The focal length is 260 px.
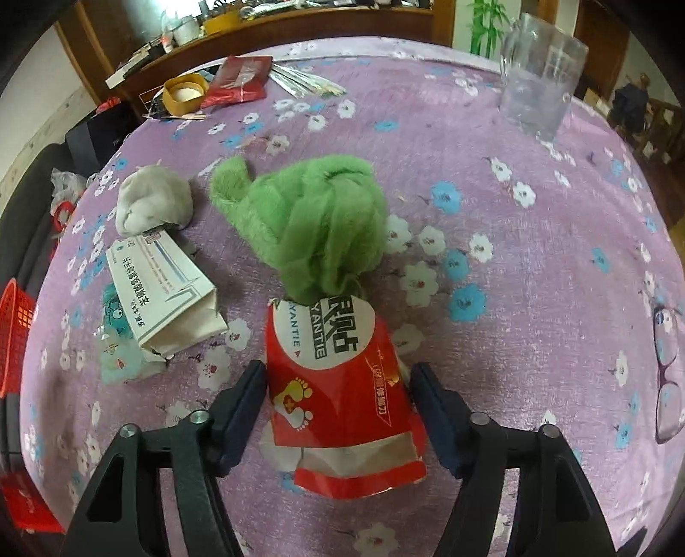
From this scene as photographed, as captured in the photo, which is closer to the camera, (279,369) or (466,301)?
(279,369)

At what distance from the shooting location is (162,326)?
4.13 inches

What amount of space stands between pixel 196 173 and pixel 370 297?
0.199m

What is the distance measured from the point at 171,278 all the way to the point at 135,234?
6.1cm

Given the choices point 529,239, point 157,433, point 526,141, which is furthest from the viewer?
point 526,141

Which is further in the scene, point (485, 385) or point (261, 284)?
point (261, 284)

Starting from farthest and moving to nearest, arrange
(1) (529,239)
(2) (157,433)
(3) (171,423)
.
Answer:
(1) (529,239) → (3) (171,423) → (2) (157,433)

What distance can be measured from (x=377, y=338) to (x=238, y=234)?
0.120 m

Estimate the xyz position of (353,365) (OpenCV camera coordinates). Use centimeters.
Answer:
(0.6, 2.7, 9.8)

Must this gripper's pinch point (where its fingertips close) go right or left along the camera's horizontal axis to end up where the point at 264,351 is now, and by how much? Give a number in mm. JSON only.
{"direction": "left", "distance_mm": 40}

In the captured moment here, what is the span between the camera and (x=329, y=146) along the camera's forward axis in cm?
19.4

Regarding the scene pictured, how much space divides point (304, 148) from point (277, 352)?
16.9 centimetres

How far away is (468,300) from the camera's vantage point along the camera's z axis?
138 millimetres

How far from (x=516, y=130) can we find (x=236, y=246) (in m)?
0.306

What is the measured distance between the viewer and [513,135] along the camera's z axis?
0.194m

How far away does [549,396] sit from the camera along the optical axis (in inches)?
4.22

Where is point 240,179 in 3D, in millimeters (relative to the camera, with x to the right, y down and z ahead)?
(-71, -85, 171)

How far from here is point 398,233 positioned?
157 millimetres

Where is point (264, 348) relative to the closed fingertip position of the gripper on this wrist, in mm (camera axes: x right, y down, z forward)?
(-41, -8, 6)

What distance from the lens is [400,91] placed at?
0.231m

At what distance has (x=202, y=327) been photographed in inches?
5.16

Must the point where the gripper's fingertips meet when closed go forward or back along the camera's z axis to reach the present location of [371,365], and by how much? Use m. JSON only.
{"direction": "back", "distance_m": 0.030}

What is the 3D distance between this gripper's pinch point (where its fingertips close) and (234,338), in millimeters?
61

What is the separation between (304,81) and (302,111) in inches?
3.71

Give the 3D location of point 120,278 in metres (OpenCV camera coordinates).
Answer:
(-0.138, -0.011, 0.124)

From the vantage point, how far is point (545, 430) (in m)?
0.060
